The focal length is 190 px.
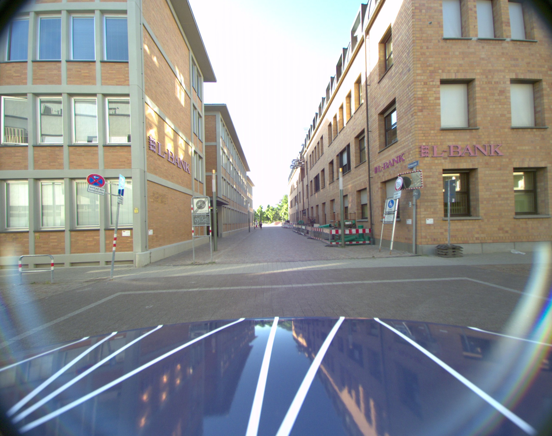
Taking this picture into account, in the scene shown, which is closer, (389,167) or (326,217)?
(389,167)

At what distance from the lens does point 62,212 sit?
7.25 m

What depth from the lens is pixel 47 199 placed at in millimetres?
7381

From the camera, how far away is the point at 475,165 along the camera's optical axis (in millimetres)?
8008

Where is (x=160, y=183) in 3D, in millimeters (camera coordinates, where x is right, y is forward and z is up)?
(-5388, 8992, 1684)

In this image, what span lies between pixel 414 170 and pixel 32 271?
15282 millimetres

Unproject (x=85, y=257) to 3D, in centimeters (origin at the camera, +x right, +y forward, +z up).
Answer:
(-724, 734, -141)

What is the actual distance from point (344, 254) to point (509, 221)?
6.73 metres

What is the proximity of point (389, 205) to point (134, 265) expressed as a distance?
10.7m

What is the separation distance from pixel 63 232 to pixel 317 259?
9901mm

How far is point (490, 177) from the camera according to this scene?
802cm

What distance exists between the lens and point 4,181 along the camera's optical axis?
282 inches

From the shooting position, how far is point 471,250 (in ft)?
26.3

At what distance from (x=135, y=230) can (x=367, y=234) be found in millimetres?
11364

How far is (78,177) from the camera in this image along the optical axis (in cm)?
727

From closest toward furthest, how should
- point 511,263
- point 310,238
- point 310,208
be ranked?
point 511,263
point 310,238
point 310,208

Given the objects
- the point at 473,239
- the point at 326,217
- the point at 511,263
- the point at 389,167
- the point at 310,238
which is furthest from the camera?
the point at 326,217

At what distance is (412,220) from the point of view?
8305 mm

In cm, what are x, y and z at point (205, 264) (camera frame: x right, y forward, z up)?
(-299, 806, -183)

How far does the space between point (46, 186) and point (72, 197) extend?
103cm

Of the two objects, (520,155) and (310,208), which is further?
(310,208)

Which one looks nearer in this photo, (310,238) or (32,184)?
(32,184)

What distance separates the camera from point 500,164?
806cm
